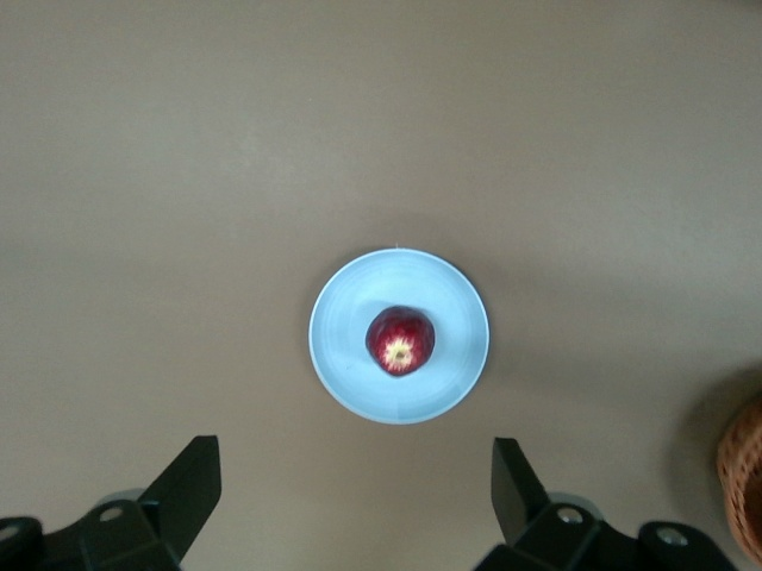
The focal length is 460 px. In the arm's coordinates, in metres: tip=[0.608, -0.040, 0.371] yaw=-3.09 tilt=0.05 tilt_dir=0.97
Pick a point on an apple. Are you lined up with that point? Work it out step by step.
Apple: at (400, 340)
Where the gripper would land: (384, 309)
Offset right in the picture ~ 0.017 m
Offset up in the picture ~ -0.024 m
Picture right, in the arm's axes = (cos(yaw), sin(yaw)) = (cos(-3.09), sin(-3.09)) = (-0.999, -0.052)
Picture up, in the arm's axes = (-sin(yaw), cos(yaw)) = (0.052, -0.999)
Move = offset right * picture right + offset up * picture up = 0.017 * (-0.999, -0.052) + (-0.024) * (0.052, -0.999) = (-0.018, 0.023) m
New position = tip + move = (0.608, -0.040) + (-0.018, 0.023) = (0.590, -0.017) m
Length of the move = sqrt((-0.018)**2 + 0.023**2) = 0.029 m
Lined up (within 0.02 m)? 0.029 >= 0.02, so no
